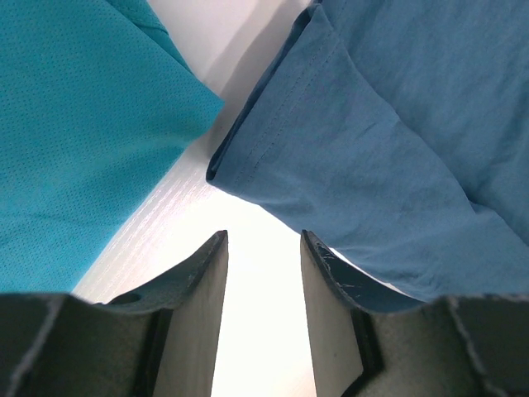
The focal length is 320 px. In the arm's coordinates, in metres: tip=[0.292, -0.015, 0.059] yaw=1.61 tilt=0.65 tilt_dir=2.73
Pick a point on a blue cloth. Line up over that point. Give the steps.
Blue cloth: pixel (103, 103)
Spot straight below the gripper: (237, 207)
Offset right in the picture ≈ -0.063 m
Offset up in the picture ≈ 0.062 m
Picture right, in the arm's axes = (cos(yaw), sin(yaw)) = (cos(1.61), sin(1.61)) = (-0.039, 0.999)
Picture up, in the arm's axes = (-sin(yaw), cos(yaw)) = (-0.999, -0.039)
Move = offset right · picture right + offset up · picture up = -0.063 · (-0.039, 0.999) + 0.062 · (-0.999, -0.039) = (-0.059, -0.065) m
Target = tip + move = (0.292, -0.015) + (-0.059, -0.065) = (0.233, -0.080) m
Length of the move = √((-0.059)² + (-0.065)²) = 0.088 m
Lined up to begin with (within 0.02 m)? 0.088 ≥ 0.02, so no
